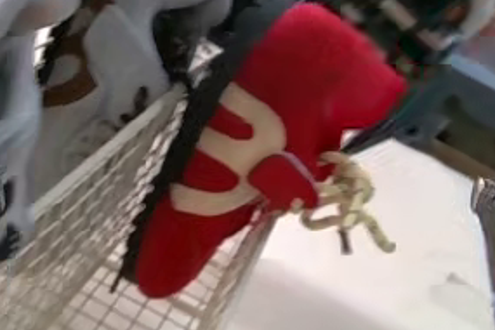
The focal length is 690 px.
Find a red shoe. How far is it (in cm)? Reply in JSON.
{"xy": [299, 79], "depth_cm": 26.4}
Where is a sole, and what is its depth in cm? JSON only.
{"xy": [261, 16], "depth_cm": 27.2}
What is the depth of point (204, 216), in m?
0.293
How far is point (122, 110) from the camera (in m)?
0.285
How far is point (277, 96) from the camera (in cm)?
26.7
